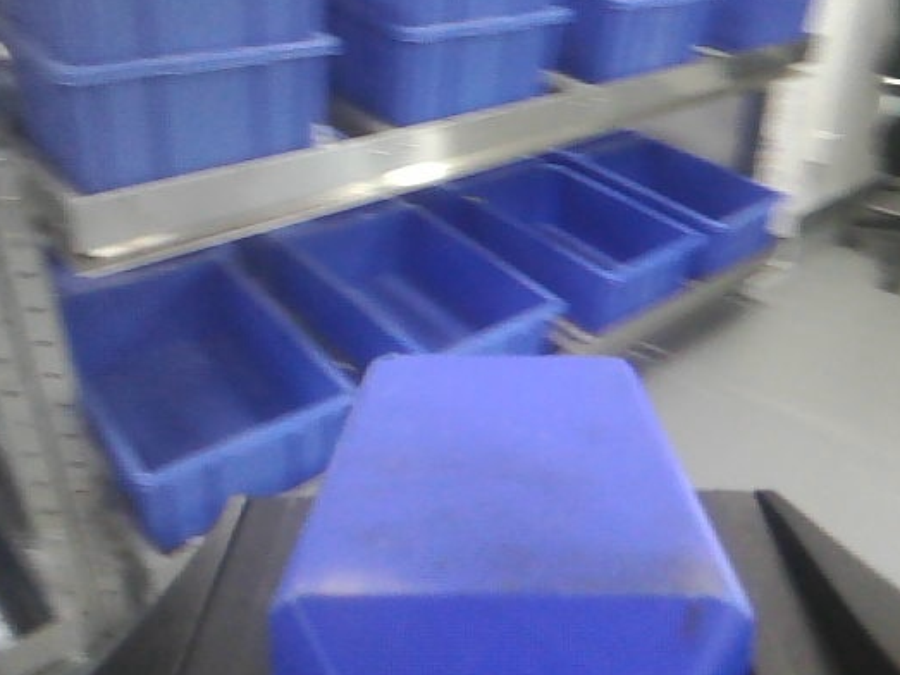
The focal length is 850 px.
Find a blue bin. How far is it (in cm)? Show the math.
Pixel: (511, 588)
Opposite edges: (291, 558), (727, 558)
Apparent size = 727 - 291 = 436 px
Real size ≈ 3.9 cm
Distance = focal length · real size / apparent size = 850 · 3.9 / 436 = 7.6 cm
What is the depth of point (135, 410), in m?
1.548
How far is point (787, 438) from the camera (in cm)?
229.6
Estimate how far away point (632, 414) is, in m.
0.103
